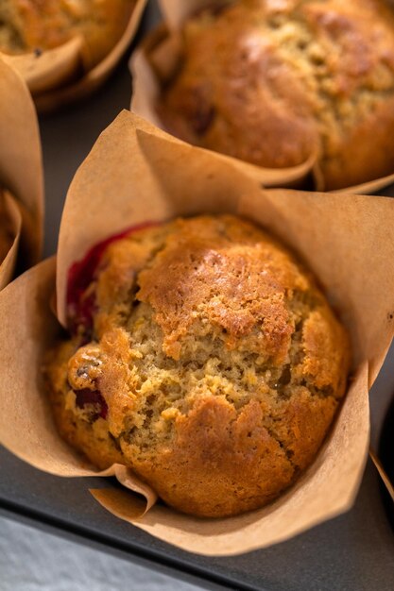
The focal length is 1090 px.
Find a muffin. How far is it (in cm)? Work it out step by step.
Position in the image: (198, 363)
Edges: (88, 255), (303, 467)
Span in the image = √((303 − 88)² + (467 − 255)²) = 302 px
Real span ≈ 6.8 cm
Depth = focal length × real span / span in the image = 1090 × 6.8 / 302 = 24.5 cm
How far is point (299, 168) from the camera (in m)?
0.27
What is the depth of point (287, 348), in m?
0.24
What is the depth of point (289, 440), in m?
0.24
